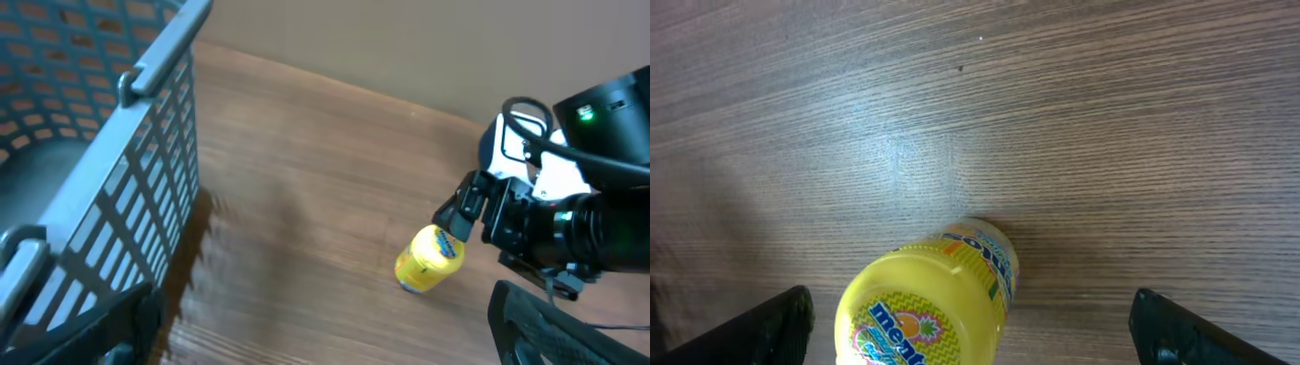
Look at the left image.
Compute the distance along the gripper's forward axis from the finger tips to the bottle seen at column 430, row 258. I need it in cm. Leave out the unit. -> 21.7
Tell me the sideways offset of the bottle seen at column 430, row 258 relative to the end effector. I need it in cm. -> 11.5 right
